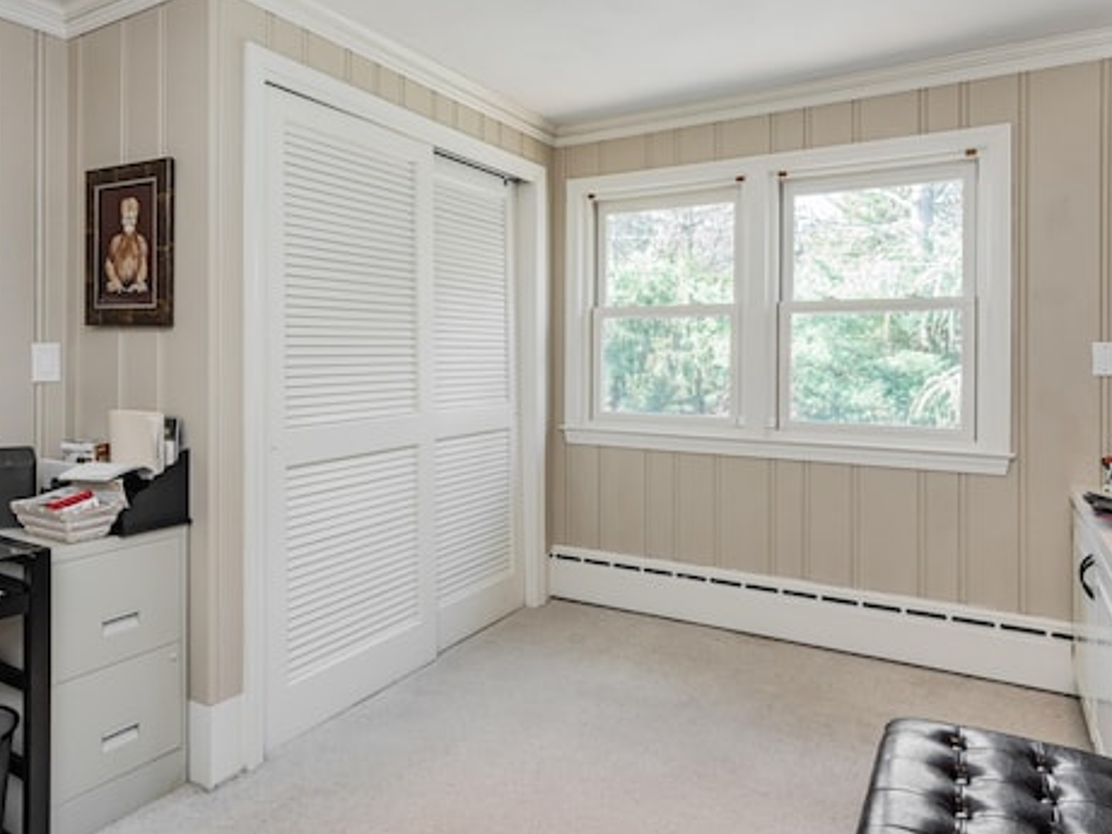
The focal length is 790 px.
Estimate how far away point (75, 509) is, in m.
2.154
